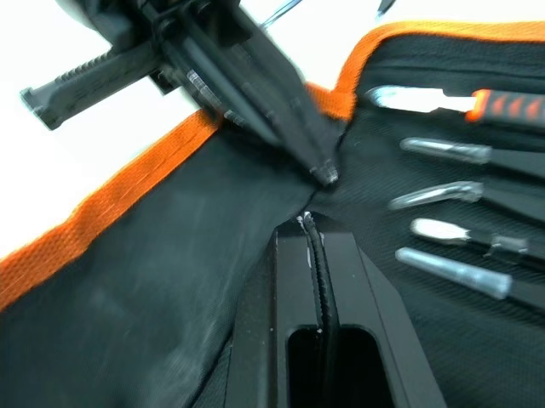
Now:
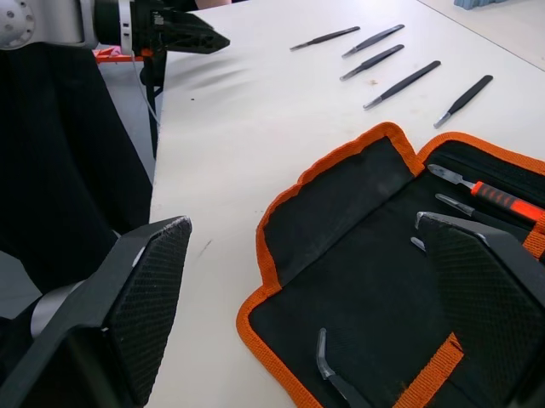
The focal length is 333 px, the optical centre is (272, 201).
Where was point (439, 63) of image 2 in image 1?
out of view
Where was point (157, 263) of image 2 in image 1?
on the gripper
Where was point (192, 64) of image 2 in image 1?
out of view
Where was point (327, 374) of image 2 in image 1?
out of view
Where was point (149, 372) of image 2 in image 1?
on the gripper
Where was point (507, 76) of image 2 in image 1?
out of view
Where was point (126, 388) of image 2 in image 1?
on the gripper
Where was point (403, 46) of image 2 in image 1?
out of view
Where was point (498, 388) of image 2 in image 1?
on the gripper
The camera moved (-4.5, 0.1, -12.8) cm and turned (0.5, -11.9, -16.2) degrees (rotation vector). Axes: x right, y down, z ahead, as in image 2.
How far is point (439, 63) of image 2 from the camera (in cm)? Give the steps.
In image 1: out of view, so can't triangulate
Depth by eye ≈ 34.0 cm
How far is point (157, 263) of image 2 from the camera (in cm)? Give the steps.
In image 1: it moves with the camera, so can't triangulate
Depth by eye ≈ 7.5 cm
